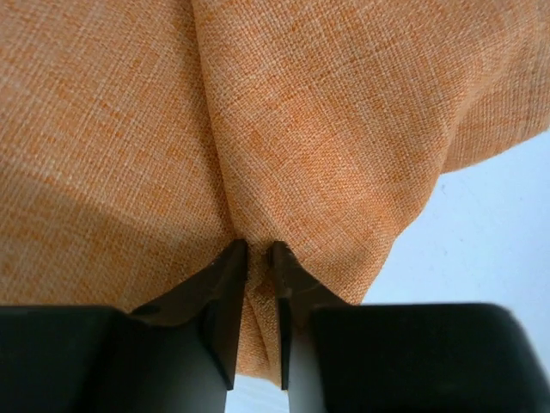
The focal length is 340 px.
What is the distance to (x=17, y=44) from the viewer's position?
0.109 meters

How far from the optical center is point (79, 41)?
117 mm

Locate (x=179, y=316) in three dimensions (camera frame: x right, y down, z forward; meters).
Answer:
(-0.021, 0.022, 0.070)

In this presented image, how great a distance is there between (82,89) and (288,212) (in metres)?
0.092

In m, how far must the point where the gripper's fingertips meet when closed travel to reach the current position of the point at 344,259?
0.045

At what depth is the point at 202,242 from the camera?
14.5 cm

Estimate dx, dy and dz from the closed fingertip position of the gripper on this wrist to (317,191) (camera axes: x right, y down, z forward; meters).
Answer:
(0.025, -0.026, 0.008)

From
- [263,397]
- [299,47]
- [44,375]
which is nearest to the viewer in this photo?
[44,375]

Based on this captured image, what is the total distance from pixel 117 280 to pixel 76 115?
63mm

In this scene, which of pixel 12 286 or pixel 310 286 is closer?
pixel 310 286

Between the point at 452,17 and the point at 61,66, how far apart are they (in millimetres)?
161

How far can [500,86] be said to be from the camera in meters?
0.175

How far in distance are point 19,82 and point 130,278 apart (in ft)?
0.254

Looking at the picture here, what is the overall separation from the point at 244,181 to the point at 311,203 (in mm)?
36

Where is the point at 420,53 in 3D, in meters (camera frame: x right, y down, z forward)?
(0.064, -0.070, 0.149)

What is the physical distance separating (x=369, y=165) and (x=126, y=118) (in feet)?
0.362

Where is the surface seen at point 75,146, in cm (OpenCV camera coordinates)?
(-7.2, -2.3, 11.9)

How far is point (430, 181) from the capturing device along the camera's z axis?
17.1 centimetres

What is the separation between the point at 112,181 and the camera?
4.95 inches

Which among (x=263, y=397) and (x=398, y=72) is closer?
(x=398, y=72)

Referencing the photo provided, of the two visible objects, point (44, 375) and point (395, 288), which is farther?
point (395, 288)

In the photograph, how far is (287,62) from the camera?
13.8 centimetres

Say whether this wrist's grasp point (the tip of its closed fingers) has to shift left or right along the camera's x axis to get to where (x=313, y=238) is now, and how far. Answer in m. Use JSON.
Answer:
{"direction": "right", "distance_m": 0.023}

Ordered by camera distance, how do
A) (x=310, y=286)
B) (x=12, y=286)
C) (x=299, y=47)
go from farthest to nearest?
(x=299, y=47) → (x=12, y=286) → (x=310, y=286)

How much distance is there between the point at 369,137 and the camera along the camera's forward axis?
0.160 metres

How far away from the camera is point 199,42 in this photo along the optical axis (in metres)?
0.129

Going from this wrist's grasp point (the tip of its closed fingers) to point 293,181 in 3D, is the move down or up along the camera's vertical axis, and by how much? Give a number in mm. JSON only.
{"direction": "up", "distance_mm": 30}
